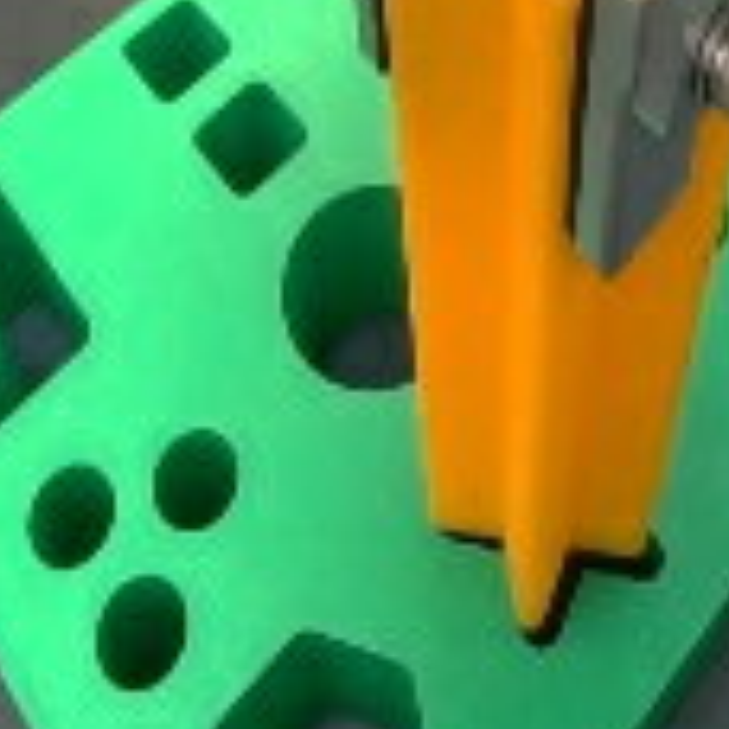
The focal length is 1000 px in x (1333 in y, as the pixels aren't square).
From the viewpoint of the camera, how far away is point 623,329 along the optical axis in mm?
166

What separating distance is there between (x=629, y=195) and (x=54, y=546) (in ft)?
0.659

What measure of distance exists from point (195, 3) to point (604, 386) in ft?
0.690

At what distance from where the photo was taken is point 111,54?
32.9 cm

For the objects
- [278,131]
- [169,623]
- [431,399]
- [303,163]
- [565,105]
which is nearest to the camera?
[565,105]

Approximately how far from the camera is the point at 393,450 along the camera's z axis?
26.5 cm

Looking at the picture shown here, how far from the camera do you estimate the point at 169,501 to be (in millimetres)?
277

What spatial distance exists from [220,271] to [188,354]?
22 millimetres

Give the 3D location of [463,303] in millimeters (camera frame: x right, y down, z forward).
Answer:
(18, -8, 174)

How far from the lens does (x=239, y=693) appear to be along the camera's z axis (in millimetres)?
243

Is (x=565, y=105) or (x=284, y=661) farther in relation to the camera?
(x=284, y=661)

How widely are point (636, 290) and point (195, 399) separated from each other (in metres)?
0.147

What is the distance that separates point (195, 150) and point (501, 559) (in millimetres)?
136

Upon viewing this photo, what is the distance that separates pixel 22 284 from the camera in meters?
0.346

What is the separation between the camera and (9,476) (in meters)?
0.271

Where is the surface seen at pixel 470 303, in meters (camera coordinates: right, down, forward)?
(0.019, -0.008, 0.174)

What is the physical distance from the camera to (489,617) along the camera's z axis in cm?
24.5

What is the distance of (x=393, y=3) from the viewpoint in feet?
0.461

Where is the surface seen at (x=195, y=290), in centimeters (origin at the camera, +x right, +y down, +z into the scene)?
(-4.8, -1.6, 29.0)

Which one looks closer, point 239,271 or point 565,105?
point 565,105

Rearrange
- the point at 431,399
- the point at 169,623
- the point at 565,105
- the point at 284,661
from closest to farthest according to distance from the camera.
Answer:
the point at 565,105
the point at 431,399
the point at 284,661
the point at 169,623

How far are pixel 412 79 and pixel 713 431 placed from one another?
14.7cm

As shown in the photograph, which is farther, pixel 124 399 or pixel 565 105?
pixel 124 399
